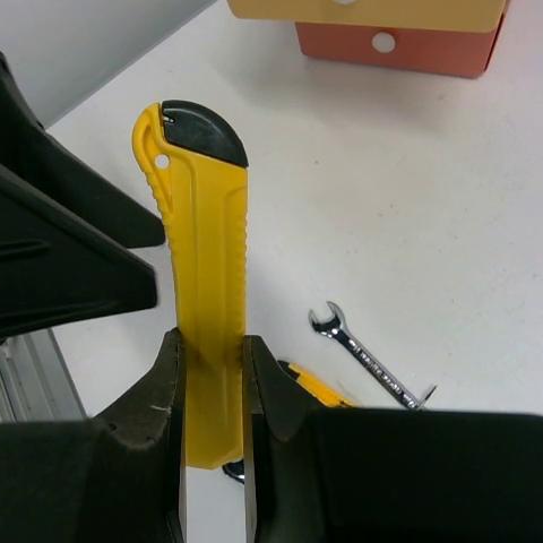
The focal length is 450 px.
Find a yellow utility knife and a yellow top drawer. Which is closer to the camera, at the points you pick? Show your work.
Yellow utility knife: pixel (190, 155), depth ≈ 12.6 cm
Yellow top drawer: pixel (457, 16), depth ≈ 26.5 cm
Depths: 12.6 < 26.5
Closer: yellow utility knife
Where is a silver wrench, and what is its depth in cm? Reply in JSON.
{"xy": [334, 328], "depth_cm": 37.8}
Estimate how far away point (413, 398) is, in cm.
34.1
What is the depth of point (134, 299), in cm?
13.6
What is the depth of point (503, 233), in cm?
36.4
